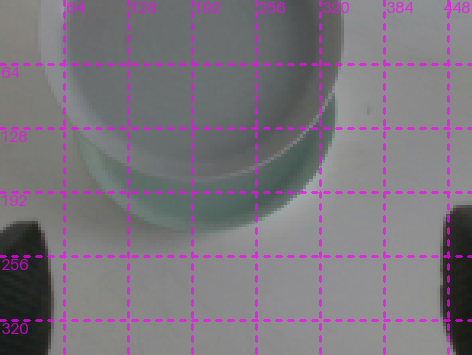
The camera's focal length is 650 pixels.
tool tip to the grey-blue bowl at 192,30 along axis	28.3 cm
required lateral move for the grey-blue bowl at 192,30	left
